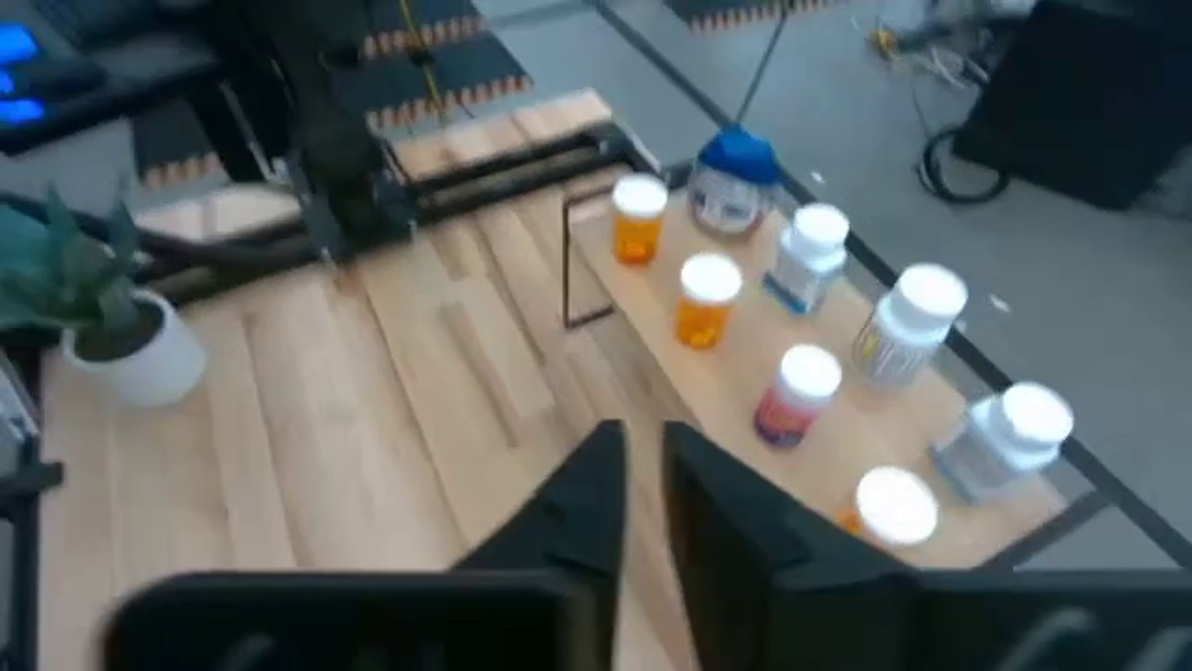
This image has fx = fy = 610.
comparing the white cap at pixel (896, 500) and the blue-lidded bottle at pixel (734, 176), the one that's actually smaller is the white cap.
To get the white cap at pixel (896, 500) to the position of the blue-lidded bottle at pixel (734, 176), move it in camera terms 56 millimetres left, 229 millimetres up and 157 millimetres forward.
